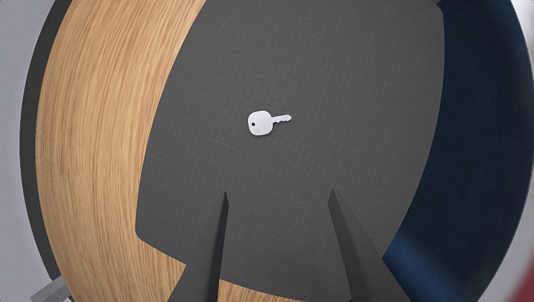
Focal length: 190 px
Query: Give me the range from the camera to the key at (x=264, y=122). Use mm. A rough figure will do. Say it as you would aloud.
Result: Two hundred ten millimetres.
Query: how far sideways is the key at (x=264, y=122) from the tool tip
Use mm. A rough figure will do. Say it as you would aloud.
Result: Nine millimetres to the left.
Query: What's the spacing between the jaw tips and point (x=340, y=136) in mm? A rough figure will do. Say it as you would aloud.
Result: One hundred thirty millimetres.
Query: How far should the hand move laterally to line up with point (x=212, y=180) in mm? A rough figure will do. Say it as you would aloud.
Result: Seventy-two millimetres to the left.
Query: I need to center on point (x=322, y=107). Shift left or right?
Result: Right.
